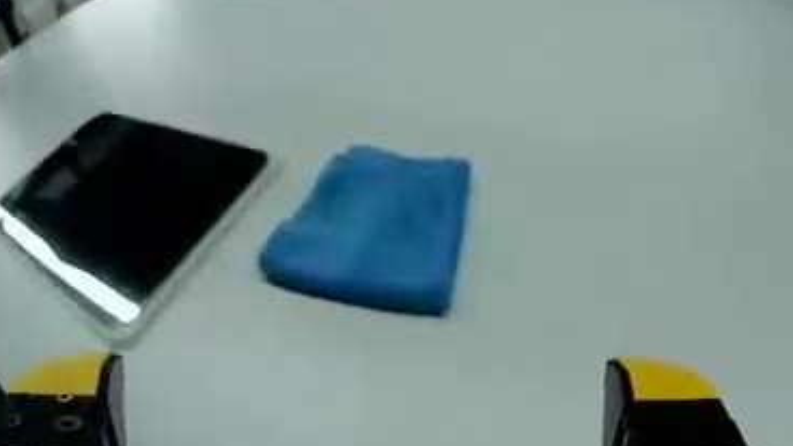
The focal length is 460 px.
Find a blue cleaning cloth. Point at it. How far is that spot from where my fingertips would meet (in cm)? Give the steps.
Where the fingertips would meet: at (378, 344), depth ≈ 12.8 cm
Blue cleaning cloth: at (373, 240), depth ≈ 22.5 cm
Ahead = object depth − fingertip depth = 22.5 − 12.8 = 9.7 cm
Right of the fingertips ≈ 0.5 cm
Down from the fingertips ≈ -1.5 cm
Total distance = √(ahead² + right² + down²) = √(9.7² + 0.5² + (-1.5)²) = 9.8 cm
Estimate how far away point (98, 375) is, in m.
0.089
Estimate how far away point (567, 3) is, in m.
0.466
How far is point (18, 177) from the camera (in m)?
0.354
